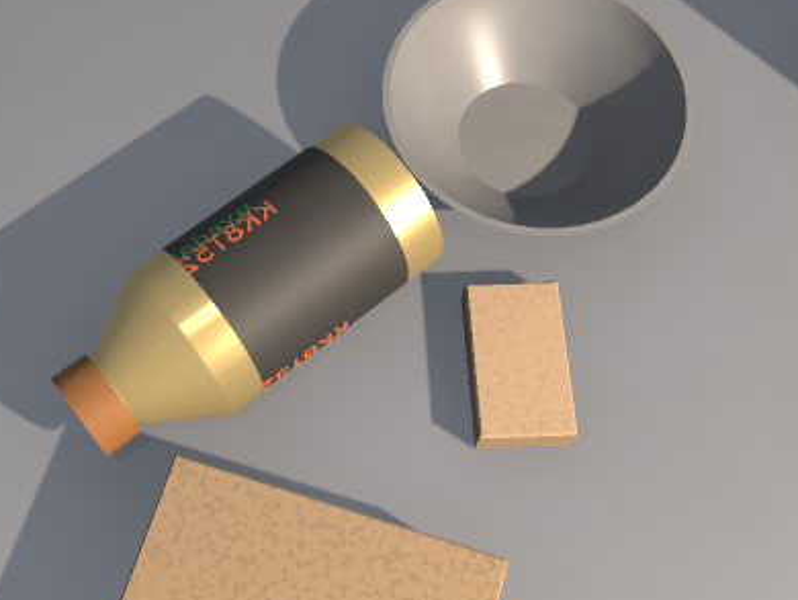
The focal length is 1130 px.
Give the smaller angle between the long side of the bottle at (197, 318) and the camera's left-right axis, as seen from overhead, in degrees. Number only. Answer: 40
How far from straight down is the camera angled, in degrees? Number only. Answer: 22
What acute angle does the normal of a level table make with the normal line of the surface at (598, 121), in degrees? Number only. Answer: 42
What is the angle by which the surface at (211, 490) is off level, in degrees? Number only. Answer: 0
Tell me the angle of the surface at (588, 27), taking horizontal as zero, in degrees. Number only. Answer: 49
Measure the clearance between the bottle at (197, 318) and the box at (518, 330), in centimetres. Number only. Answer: 1.3
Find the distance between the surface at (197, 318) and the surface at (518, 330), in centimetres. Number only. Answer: 11.1
